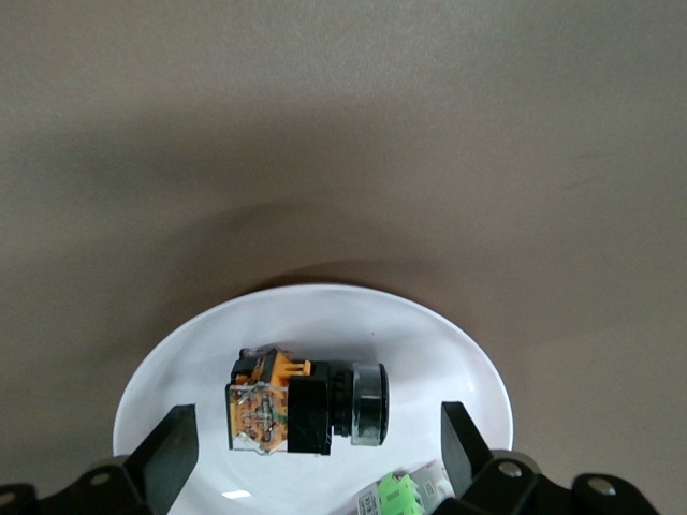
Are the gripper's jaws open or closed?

Open

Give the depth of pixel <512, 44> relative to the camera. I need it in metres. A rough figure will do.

Somewhere near 0.15 metres.

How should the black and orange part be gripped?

Gently, around its black middle

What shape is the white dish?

The white dish is round.

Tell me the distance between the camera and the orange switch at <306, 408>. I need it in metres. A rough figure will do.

Its depth is about 0.17 metres.

